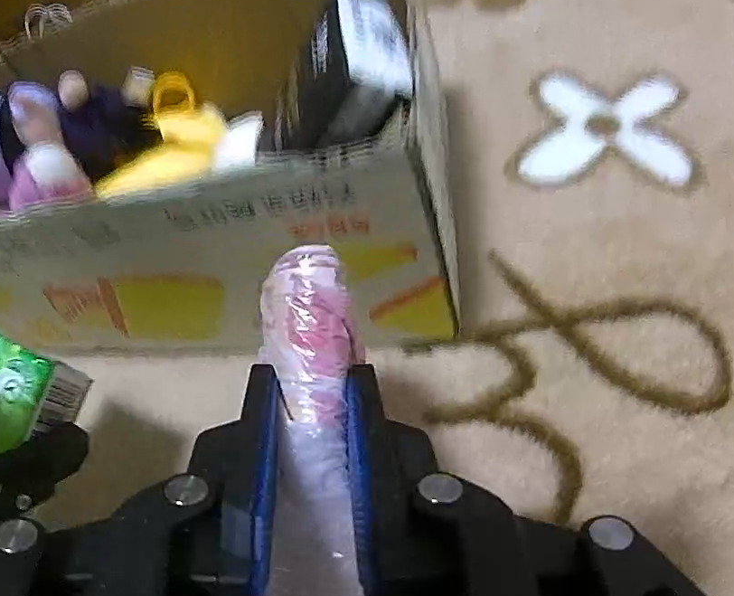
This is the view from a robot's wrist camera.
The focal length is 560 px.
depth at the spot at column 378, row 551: 71 millimetres
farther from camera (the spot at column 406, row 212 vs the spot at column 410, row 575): the spot at column 406, row 212
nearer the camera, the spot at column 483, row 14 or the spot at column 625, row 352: the spot at column 625, row 352
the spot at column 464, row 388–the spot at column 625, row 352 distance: 63 millimetres
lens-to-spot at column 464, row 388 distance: 208 millimetres
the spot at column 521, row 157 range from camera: 255 millimetres
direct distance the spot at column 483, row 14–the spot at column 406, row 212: 239 millimetres
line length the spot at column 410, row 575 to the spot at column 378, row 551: 6 millimetres
